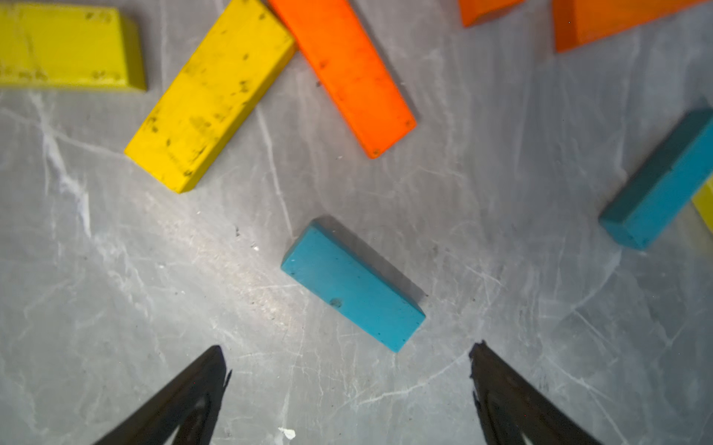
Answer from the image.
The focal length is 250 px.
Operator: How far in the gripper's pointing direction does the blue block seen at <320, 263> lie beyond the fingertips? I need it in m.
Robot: 0.051 m
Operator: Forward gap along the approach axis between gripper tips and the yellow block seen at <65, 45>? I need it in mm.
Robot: 62 mm
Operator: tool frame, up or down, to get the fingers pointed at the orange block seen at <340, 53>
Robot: up
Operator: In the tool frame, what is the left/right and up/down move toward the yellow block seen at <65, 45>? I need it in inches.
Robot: left by 4.8 in, then up by 4.0 in
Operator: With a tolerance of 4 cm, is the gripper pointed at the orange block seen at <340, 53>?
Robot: no
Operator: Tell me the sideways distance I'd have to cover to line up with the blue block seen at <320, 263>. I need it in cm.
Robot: left by 1.7 cm
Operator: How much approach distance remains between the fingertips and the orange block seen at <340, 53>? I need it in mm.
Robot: 80 mm
